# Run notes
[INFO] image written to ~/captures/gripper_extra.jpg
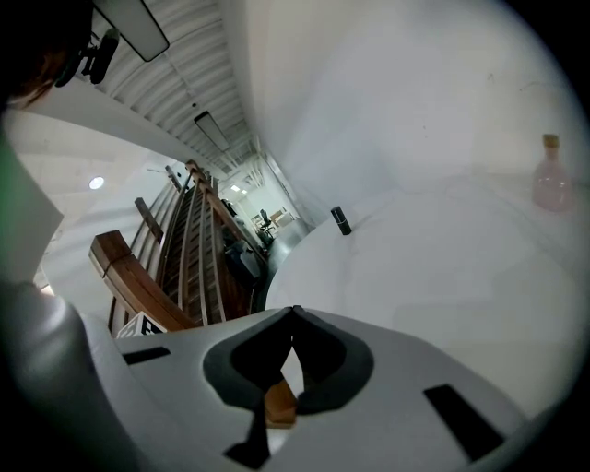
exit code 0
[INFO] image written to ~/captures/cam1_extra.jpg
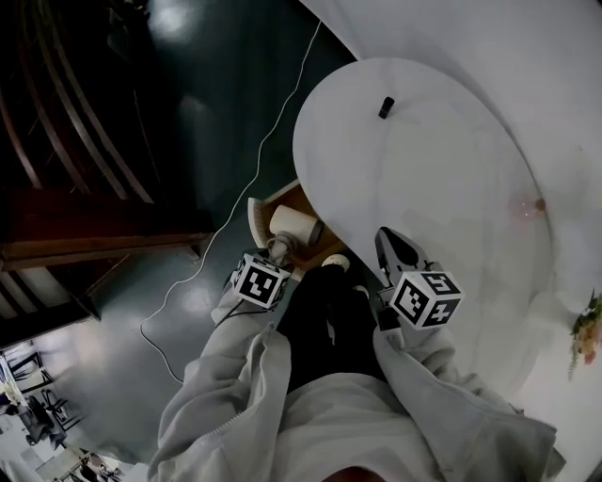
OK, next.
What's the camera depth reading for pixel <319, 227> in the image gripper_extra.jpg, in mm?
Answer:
472 mm
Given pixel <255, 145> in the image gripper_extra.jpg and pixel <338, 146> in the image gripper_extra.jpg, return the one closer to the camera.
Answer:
pixel <338, 146> in the image gripper_extra.jpg
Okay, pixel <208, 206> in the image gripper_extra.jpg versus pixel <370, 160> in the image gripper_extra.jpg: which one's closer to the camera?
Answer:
pixel <370, 160> in the image gripper_extra.jpg
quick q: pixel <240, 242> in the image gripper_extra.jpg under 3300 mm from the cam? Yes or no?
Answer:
yes
